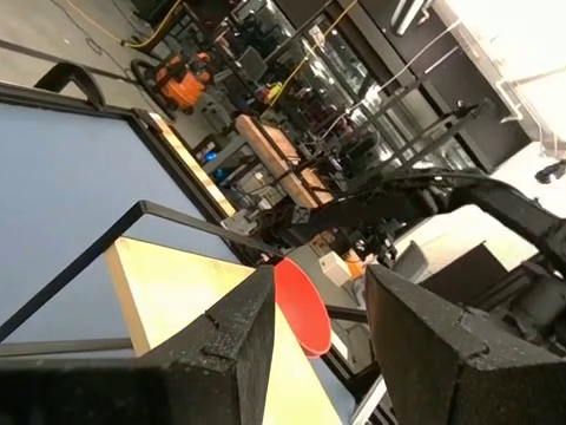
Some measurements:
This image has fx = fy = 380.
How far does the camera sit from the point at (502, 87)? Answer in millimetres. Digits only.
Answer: 3965
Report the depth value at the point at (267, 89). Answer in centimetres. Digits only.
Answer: 361.7
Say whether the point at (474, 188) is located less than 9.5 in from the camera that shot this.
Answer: No.
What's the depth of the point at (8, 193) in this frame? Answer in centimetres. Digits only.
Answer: 42.3
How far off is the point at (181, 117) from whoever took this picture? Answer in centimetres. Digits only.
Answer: 361.1
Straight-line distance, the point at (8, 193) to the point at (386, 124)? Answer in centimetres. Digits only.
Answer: 387.3
